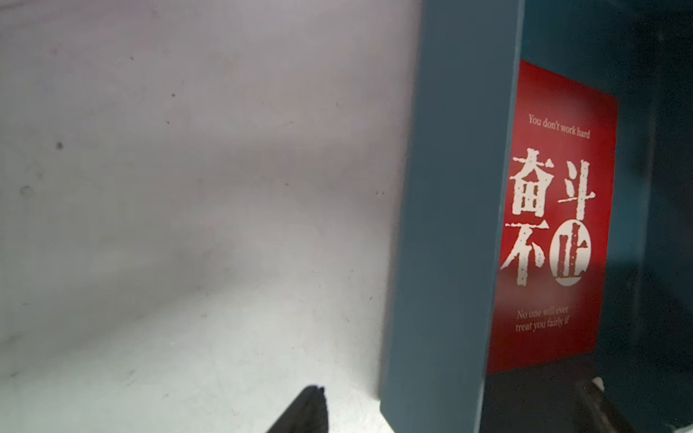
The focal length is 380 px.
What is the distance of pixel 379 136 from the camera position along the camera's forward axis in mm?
144

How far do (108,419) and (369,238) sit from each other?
8.6 centimetres

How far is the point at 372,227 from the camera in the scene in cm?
14.7

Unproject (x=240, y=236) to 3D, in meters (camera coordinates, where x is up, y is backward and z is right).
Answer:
(-0.005, -0.131, -0.031)

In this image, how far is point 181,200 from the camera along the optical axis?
0.410ft

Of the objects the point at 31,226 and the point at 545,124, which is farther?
the point at 545,124

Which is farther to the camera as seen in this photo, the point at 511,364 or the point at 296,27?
the point at 511,364

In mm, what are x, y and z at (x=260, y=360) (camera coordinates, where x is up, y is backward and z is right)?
(-43, -137, -26)

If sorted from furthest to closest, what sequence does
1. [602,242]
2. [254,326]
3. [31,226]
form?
[602,242], [254,326], [31,226]

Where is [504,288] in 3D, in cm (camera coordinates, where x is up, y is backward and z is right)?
(-3.2, -17.0, 7.5)

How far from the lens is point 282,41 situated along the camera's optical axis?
0.129 m

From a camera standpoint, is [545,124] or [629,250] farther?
[629,250]

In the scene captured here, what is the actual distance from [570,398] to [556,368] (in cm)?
2.6

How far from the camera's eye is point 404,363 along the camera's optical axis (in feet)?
0.446

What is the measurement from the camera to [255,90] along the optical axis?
128 mm

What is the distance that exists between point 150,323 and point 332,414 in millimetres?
67

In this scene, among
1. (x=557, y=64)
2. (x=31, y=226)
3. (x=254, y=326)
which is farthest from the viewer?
(x=557, y=64)

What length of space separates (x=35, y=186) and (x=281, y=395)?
0.289 feet

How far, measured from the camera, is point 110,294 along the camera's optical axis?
122mm

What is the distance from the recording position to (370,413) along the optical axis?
0.505 ft

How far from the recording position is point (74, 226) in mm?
118

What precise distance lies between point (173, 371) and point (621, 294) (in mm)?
225

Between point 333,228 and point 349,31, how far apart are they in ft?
0.220
